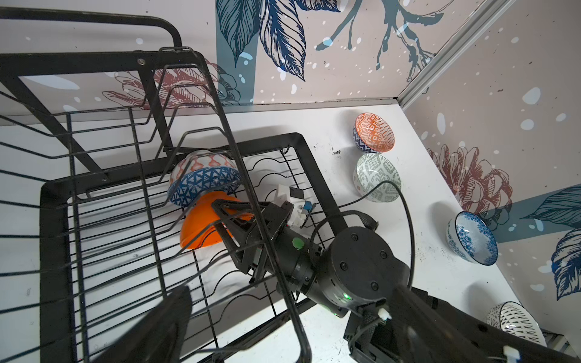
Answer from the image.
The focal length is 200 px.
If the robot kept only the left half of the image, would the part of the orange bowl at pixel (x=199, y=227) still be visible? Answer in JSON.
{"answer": "yes"}

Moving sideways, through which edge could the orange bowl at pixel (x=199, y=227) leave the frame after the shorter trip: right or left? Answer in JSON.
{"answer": "left"}

